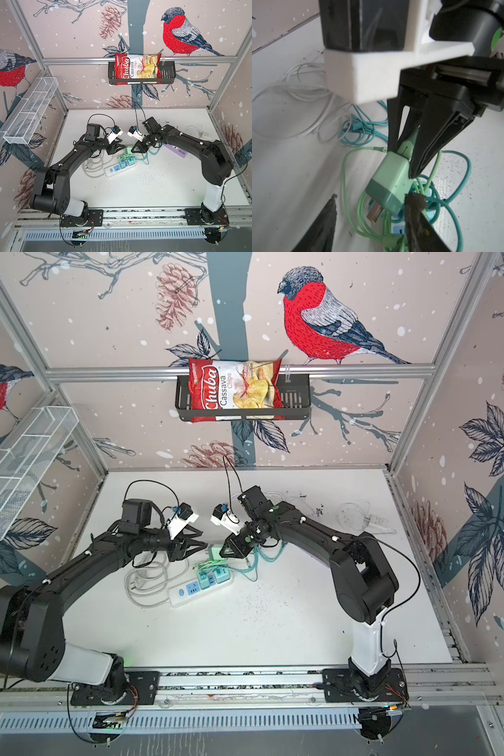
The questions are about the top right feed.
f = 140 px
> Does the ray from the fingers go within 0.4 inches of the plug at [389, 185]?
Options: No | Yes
No
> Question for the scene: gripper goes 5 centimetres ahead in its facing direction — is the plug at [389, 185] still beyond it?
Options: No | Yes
No
